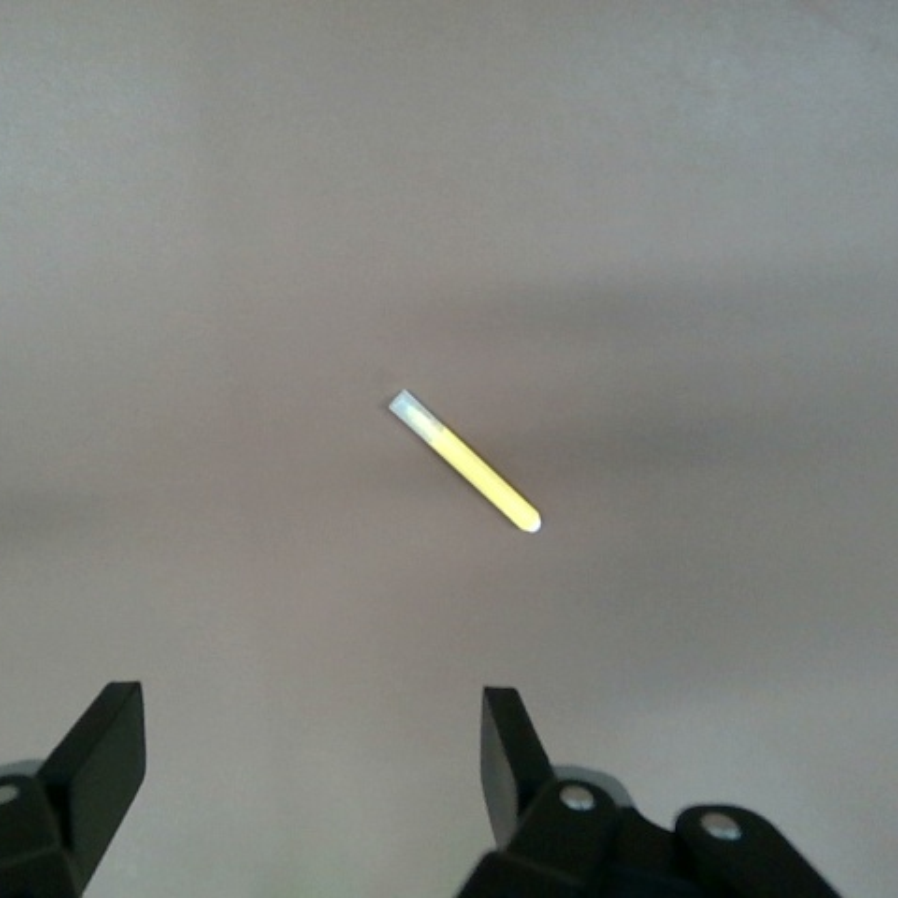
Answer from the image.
The horizontal offset in the image from the tool tip to the yellow pen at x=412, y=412 is 0.043 metres to the right.
In the gripper's frame, the yellow pen sits relative to its pointing line, up or down, at 0.050 metres up.
Depth-wise, along the approach, the yellow pen lies in front of the fingers by 0.300 metres.
